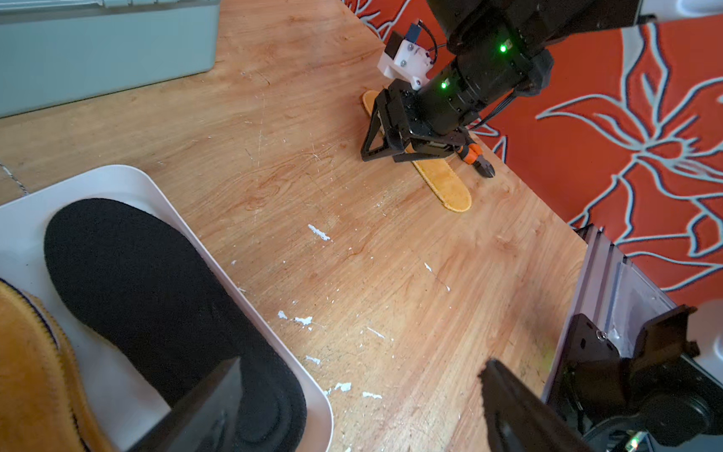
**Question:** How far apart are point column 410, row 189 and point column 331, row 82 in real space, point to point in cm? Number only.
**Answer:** 20.3

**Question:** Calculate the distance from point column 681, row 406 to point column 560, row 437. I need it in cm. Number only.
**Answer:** 30.9

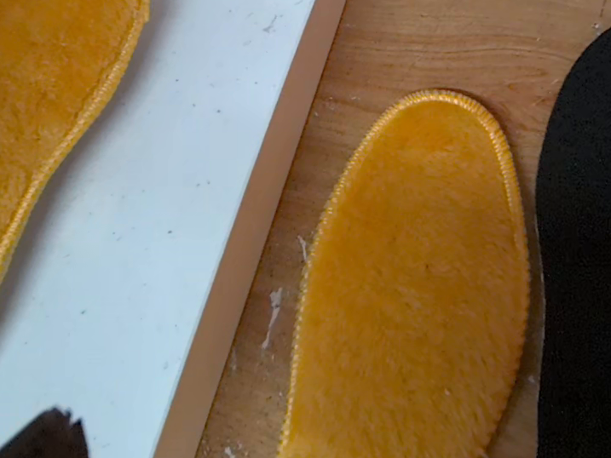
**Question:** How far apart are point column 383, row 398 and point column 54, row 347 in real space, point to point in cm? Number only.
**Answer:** 13.6

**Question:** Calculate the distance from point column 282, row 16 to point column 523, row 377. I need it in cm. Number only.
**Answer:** 17.7

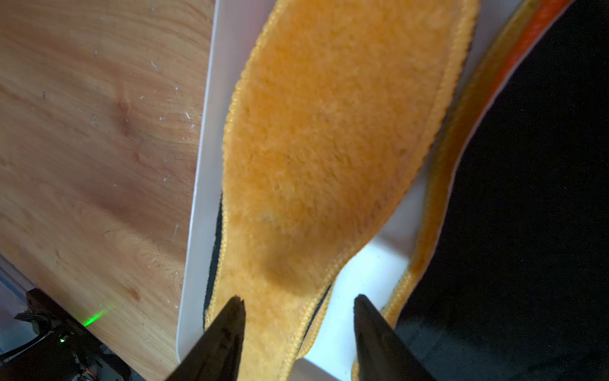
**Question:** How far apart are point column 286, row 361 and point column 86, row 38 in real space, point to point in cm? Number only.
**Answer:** 25.7

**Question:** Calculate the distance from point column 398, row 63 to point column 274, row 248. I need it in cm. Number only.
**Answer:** 8.7

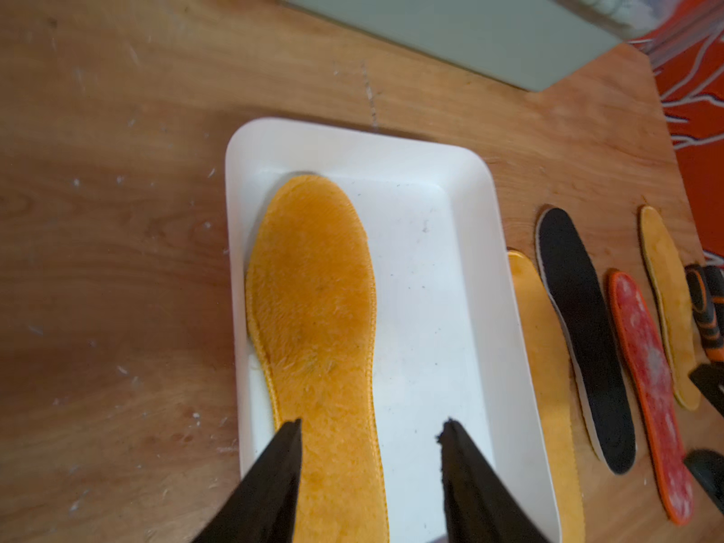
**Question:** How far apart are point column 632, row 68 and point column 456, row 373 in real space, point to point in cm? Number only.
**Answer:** 57.2

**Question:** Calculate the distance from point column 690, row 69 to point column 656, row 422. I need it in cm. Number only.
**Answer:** 58.6

